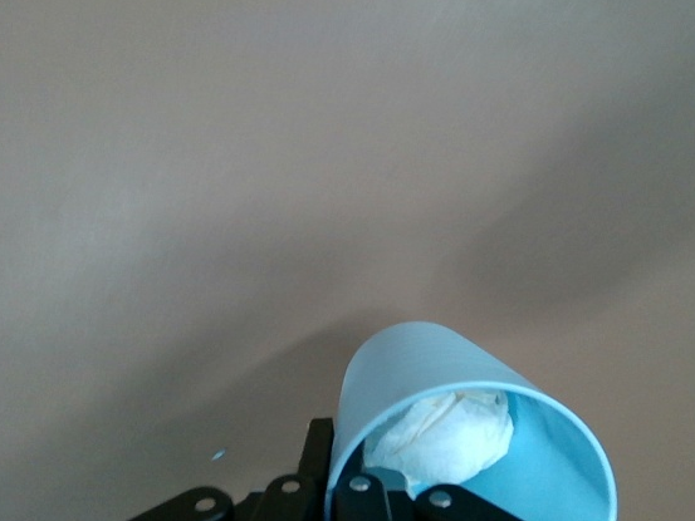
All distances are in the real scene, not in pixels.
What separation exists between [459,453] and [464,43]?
185 mm

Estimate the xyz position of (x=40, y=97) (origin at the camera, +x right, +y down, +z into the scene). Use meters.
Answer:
(-0.149, -0.080, 0.243)

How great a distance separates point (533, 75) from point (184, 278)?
20.8cm

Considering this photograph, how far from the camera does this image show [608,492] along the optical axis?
124 millimetres

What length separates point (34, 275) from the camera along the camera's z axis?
0.878 feet

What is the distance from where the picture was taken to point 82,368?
0.927 ft

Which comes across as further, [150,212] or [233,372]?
[233,372]

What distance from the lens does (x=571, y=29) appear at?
0.23 meters

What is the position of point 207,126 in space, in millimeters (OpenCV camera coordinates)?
(-69, -67, 245)

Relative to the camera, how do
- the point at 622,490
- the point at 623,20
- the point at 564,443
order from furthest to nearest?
the point at 622,490 > the point at 623,20 > the point at 564,443

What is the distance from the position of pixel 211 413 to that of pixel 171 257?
96 mm

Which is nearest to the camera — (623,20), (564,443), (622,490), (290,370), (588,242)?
(564,443)

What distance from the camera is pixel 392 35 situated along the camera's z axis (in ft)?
0.76

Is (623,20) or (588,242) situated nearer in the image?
(623,20)

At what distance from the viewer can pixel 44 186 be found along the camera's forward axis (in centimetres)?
25.5

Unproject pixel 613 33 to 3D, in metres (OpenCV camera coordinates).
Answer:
(0.129, -0.110, 0.228)

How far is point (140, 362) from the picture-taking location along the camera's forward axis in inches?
11.05

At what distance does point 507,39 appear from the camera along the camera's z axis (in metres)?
0.23

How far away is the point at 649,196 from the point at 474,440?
172 mm

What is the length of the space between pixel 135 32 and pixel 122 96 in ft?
0.10

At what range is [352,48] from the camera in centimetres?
23.4

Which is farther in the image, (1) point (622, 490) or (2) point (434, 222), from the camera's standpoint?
(1) point (622, 490)
